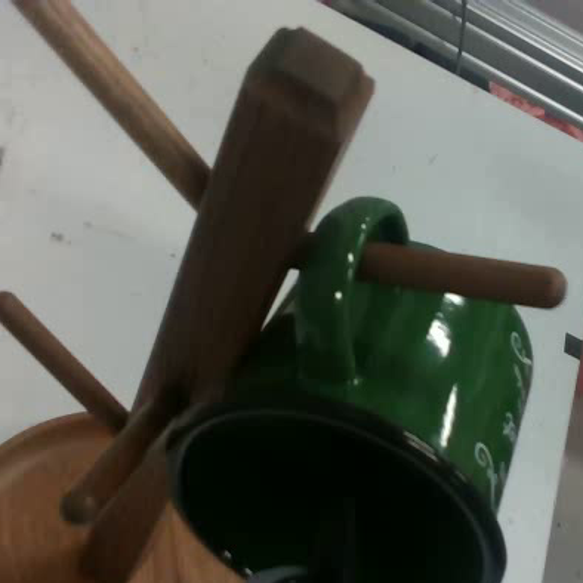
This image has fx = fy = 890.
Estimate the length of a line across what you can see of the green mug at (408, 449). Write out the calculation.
Real size ≈ 7.6 cm
Endpoints: (255, 347), (497, 509)
Size in the image = √((497 - 255)² + (509 - 347)²) = 291 px
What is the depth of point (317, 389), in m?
0.21
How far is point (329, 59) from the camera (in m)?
0.18
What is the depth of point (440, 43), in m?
0.86
